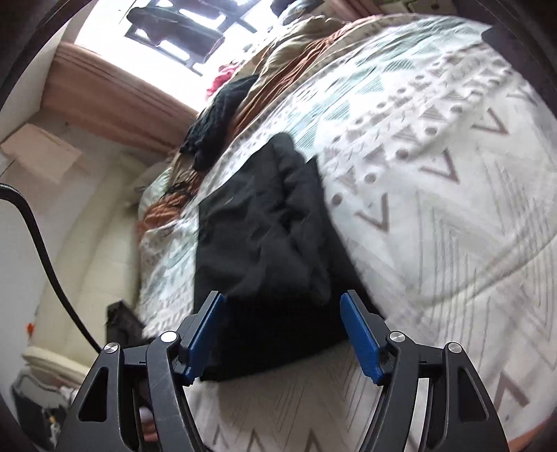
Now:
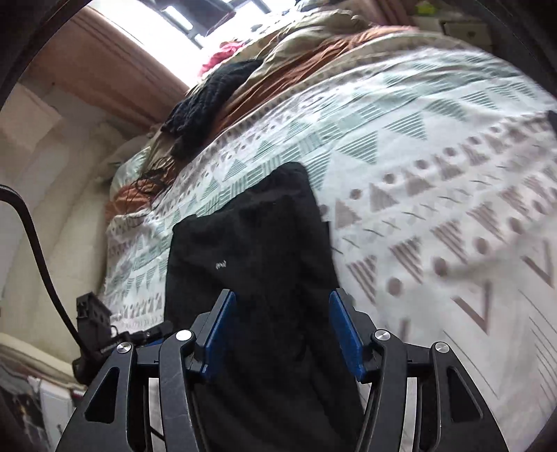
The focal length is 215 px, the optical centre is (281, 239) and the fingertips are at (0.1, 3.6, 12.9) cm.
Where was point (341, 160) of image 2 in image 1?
[325, 124]
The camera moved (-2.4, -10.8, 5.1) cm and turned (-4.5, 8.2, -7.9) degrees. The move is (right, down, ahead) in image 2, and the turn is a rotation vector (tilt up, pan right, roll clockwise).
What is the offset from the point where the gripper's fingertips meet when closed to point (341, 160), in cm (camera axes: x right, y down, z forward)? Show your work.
In image 1: (325, 124)
Lens distortion: too large to triangulate
Depth by eye ≈ 27.4 cm
Right of the camera ≈ 8.2 cm
Down from the camera ≈ -11.0 cm
Offset = (right, down, depth) − fingertips = (8.2, -11.0, 27.4) − (0.1, 3.6, 12.9) = (8.1, -14.6, 14.5) cm
If I closed now, would that point be between the fingertips? no
